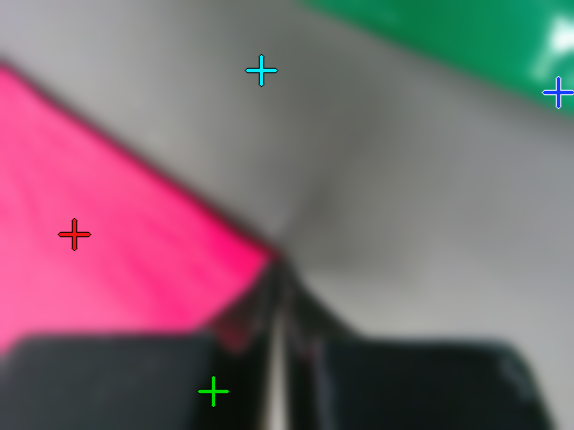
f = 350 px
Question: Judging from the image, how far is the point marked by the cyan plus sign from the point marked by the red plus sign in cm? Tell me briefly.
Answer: My estimate is 13.5 cm.

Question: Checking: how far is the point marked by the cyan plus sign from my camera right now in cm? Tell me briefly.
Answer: Depth: 11.8 cm.

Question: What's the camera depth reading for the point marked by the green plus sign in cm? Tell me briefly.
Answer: It's roughly 3.3 cm from the lens.

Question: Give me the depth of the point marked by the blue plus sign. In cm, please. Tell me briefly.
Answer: Estimated at 9.1 cm.

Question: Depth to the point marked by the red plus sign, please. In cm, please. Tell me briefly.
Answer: Close to 18.3 cm.

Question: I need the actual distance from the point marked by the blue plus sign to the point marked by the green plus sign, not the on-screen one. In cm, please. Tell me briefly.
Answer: 10.9 cm

